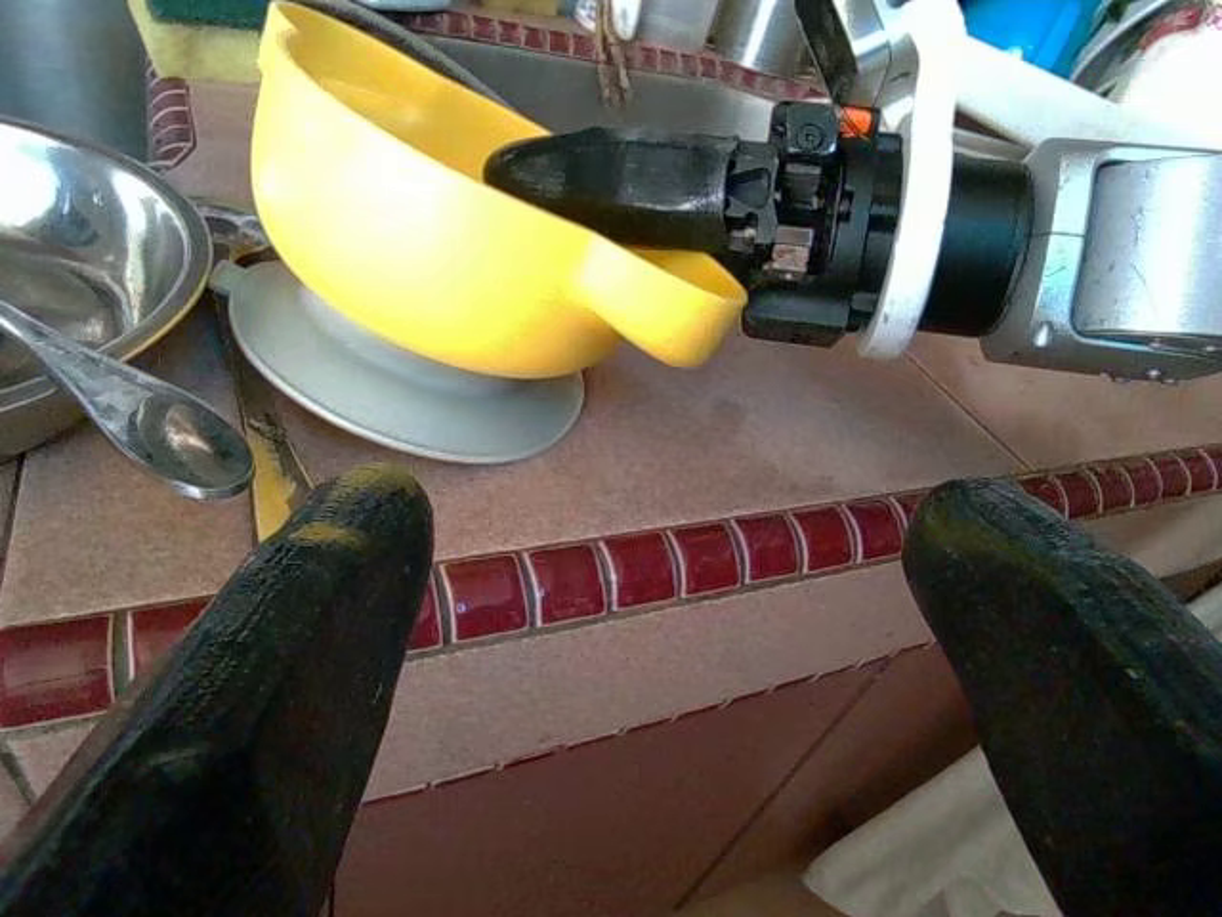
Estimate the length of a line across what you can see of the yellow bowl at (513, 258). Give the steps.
True size ~ 11.0 cm
Edges: (255, 124), (706, 358)
Apparent size = sqrt((706 - 255)**2 + (358 - 124)**2) = 508 px
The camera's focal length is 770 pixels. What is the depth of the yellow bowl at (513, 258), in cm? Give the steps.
Distance = focal length * true size / apparent size = 770 * 11.0 / 508 = 16.7 cm
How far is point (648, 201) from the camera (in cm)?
19.0
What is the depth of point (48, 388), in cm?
15.0
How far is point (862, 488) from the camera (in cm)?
22.5
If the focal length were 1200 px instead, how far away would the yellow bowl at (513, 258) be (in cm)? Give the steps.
Distance = focal length * true size / apparent size = 1200 * 11.0 / 508 = 26.0 cm
